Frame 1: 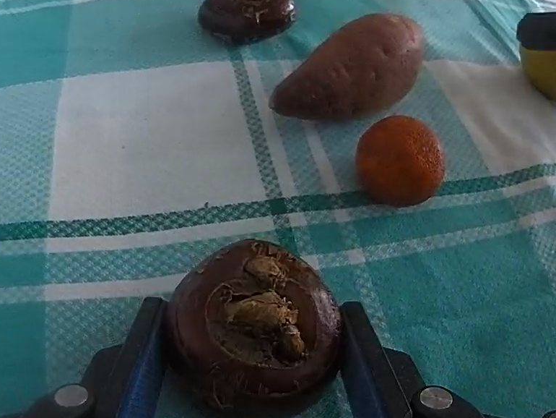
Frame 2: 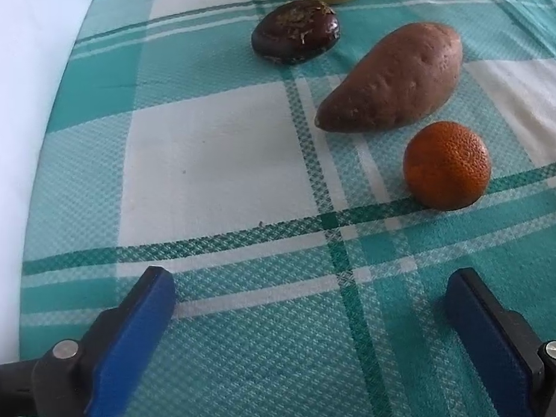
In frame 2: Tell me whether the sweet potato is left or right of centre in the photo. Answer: right
